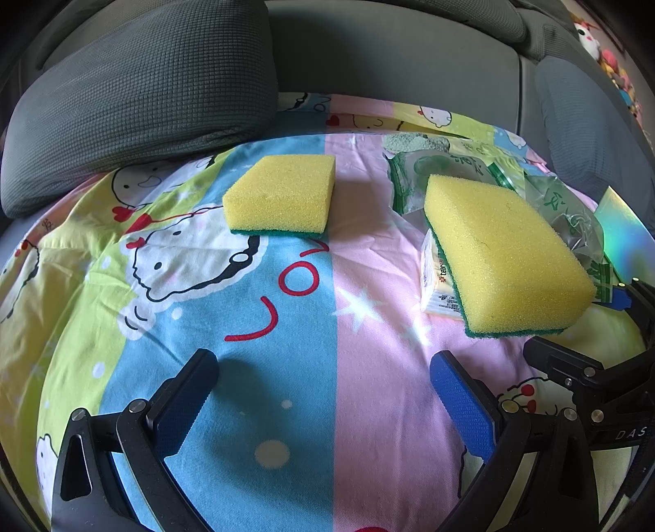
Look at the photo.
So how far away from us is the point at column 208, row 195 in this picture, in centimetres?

20.8 cm

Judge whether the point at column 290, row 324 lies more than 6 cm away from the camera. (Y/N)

Y

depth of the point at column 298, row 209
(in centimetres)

13.6 cm

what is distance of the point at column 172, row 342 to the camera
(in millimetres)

109 mm

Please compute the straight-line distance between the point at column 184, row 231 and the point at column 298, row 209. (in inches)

3.9 in

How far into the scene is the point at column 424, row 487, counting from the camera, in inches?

2.6 in

